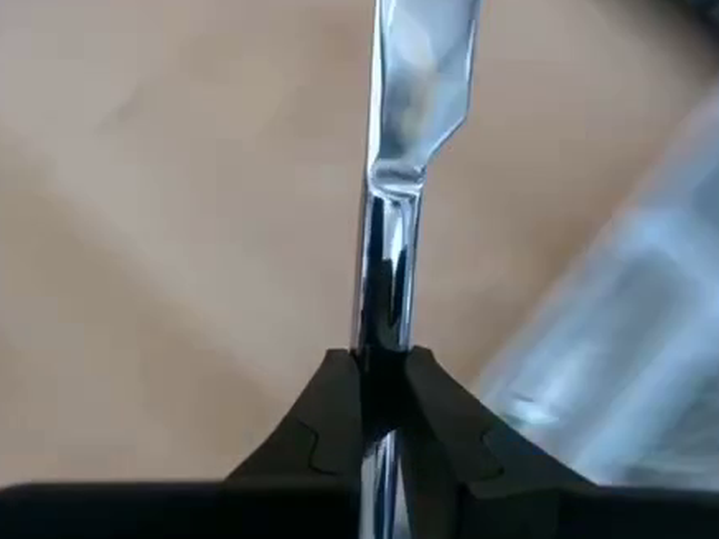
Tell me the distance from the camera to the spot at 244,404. about 26.3 centimeters
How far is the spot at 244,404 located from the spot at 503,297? about 14.3 centimeters
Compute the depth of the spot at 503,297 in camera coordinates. about 28.0 centimeters
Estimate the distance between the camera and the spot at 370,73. about 27.8 centimeters
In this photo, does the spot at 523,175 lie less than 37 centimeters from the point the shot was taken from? yep
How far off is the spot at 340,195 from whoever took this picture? about 28.0 centimeters
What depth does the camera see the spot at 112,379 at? about 25.9 centimeters
